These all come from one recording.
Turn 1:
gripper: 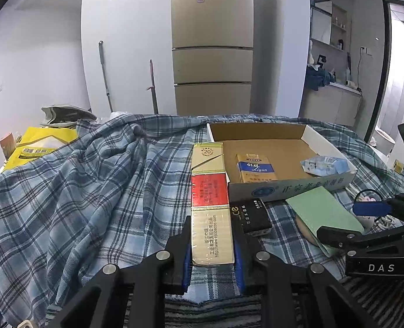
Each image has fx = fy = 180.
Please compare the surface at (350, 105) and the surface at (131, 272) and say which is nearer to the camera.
surface at (131, 272)
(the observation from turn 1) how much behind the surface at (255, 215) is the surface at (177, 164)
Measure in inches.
5.0
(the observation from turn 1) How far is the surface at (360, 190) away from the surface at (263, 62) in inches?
58.8
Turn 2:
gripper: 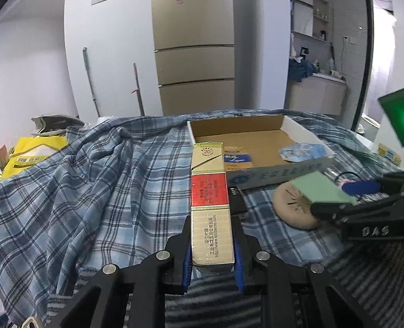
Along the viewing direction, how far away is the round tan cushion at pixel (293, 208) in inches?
7.8
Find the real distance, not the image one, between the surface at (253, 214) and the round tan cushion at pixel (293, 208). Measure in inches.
2.1
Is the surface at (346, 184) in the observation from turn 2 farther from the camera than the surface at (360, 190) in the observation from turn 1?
No
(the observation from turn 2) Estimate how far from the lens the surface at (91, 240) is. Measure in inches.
7.3
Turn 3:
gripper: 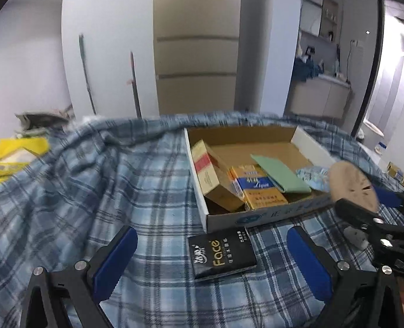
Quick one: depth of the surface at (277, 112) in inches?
54.2
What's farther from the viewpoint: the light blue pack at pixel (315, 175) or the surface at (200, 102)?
surface at (200, 102)
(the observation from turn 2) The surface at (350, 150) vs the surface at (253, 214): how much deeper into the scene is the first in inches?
3.9
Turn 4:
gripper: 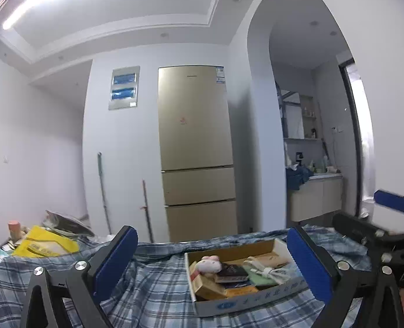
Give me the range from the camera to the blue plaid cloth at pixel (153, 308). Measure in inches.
9.2
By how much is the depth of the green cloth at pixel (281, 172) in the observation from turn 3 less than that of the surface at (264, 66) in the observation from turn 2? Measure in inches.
36.3
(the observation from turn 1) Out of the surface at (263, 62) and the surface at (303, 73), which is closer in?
surface at (303, 73)
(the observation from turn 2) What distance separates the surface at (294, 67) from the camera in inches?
47.4
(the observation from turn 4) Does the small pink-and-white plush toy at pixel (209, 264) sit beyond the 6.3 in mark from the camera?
Yes
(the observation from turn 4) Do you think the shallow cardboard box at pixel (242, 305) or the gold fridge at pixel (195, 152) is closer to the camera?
shallow cardboard box
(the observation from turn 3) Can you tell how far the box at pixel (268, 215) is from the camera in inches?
7.5
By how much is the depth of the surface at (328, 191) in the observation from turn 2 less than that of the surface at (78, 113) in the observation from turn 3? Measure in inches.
49.8
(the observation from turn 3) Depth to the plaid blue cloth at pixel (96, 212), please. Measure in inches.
8.2
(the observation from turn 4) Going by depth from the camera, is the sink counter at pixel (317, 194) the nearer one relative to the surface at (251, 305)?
No
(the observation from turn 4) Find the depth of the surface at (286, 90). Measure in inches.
75.6
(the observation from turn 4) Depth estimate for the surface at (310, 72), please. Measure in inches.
78.8
